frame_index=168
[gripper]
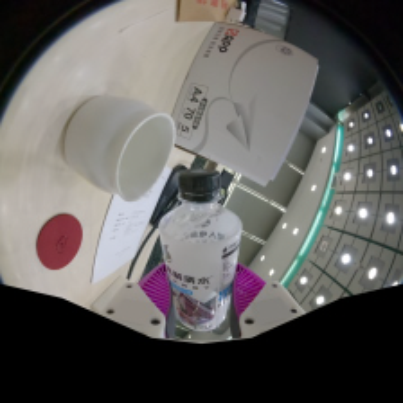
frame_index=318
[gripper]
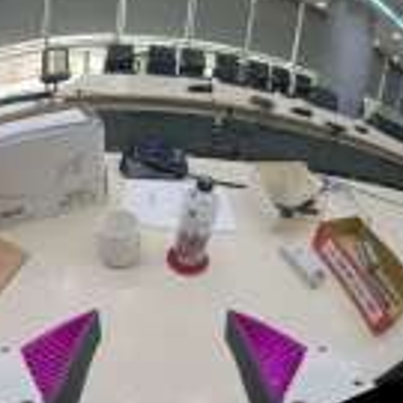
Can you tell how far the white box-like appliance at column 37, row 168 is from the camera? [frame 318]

The camera is 0.471 m from the white box-like appliance at column 37, row 168.

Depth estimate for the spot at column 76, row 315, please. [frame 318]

Close to 0.384 m.

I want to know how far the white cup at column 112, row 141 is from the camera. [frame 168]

That's 0.084 m.

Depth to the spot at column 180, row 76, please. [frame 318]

About 4.361 m from the camera.

